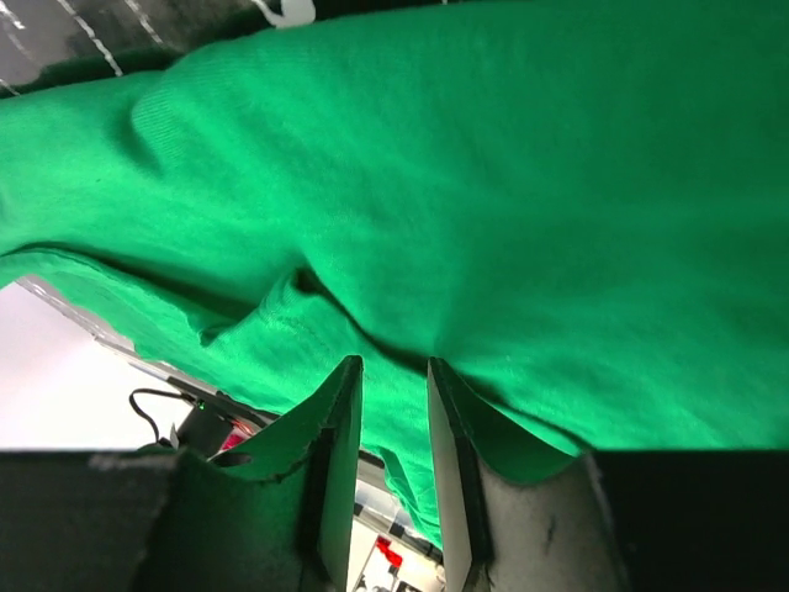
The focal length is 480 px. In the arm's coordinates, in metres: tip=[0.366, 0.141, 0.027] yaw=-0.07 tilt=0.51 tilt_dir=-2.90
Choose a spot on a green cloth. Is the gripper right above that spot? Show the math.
Green cloth: at (533, 194)
Going straight down, the gripper lands at: (403, 346)
Gap right in the image ≈ 0.024 m
Gap up in the image ≈ 0.081 m
Image right, in the arm's axes = (cos(yaw), sin(yaw)) = (cos(-0.07), sin(-0.07)) = (0.998, -0.070)
Image up, in the arm's axes = (-sin(yaw), cos(yaw)) = (0.070, 0.998)
Move = gap right × image right + gap up × image up = 0.024 × (0.998, -0.070) + 0.081 × (0.070, 0.998) = (0.030, 0.079) m
New position = tip + move = (0.366, 0.141) + (0.030, 0.079) = (0.396, 0.220) m
Distance to move = √(0.030² + 0.079²) = 0.085 m
Lined up (within 0.02 m)? 0.085 ≥ 0.02, so no
